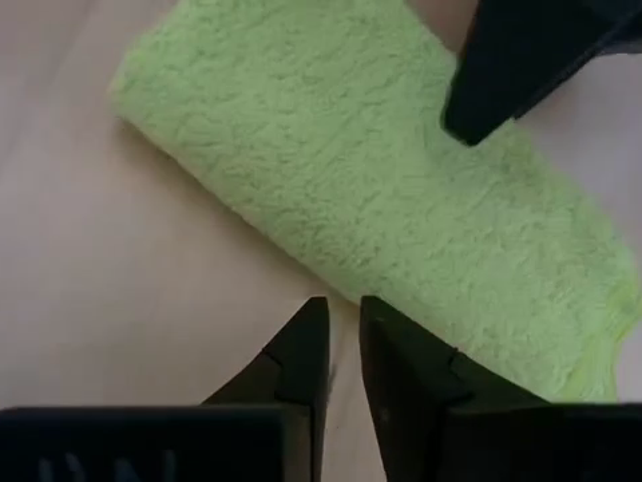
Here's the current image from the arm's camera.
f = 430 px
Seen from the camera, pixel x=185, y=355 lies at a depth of 109 millimeters.
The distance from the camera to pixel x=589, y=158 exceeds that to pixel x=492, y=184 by 52 millimeters.
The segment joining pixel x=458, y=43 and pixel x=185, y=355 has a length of 158 millimeters.
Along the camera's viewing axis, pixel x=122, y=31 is 126 millimeters out.
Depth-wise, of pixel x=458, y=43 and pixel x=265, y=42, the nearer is pixel x=265, y=42.
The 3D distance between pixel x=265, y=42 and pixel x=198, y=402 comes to 97 millimeters.
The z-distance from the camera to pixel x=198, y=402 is 107 millimeters.
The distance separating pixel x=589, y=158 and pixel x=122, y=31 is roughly 189 millimeters.
